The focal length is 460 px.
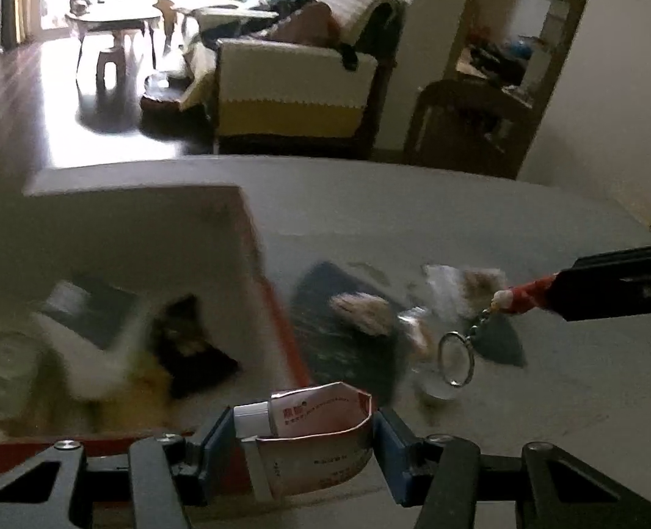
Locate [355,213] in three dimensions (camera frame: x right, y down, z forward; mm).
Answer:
(38, -64, 572)

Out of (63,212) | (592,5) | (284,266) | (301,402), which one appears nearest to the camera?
(301,402)

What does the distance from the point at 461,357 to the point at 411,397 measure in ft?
0.259

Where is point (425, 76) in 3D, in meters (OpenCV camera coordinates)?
(0.512, -0.960, 2.153)

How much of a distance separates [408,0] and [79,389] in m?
2.198

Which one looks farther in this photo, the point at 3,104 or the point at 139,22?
the point at 139,22

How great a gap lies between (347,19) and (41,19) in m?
3.589

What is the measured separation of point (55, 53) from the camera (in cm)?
326.5

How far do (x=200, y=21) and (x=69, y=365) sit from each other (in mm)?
2595

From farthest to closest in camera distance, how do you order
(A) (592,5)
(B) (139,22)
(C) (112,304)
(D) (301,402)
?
(B) (139,22)
(A) (592,5)
(C) (112,304)
(D) (301,402)

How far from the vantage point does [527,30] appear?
375.5cm

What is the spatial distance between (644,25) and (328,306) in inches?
45.89

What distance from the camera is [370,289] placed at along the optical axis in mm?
466

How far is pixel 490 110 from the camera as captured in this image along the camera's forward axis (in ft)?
4.147

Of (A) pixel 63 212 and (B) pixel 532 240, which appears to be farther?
(B) pixel 532 240

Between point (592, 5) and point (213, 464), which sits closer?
point (213, 464)

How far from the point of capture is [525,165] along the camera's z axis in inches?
54.15

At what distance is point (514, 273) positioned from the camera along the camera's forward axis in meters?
0.552

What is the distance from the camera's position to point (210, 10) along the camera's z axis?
2.407 m

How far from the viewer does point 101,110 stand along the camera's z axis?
2.430m

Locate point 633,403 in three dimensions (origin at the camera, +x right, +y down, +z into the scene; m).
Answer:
(0.356, 0.148, 0.419)

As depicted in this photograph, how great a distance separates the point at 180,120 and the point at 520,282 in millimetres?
2357

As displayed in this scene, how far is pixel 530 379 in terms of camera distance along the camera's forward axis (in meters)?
0.415
